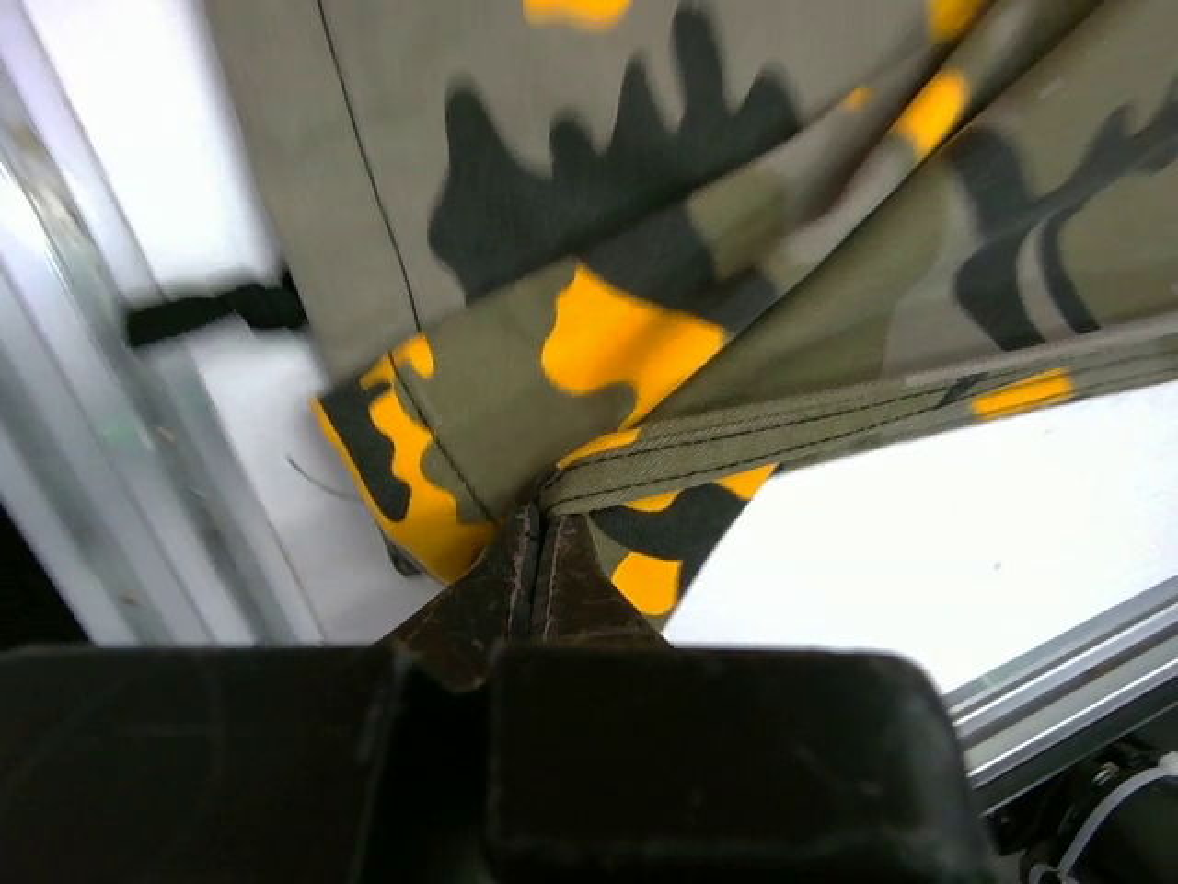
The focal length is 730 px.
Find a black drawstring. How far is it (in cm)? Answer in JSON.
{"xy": [267, 308], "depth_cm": 15.6}
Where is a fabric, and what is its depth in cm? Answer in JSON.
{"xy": [722, 290], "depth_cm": 18.0}
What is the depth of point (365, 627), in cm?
19.0
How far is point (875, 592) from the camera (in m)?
0.241
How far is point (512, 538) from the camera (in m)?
0.124
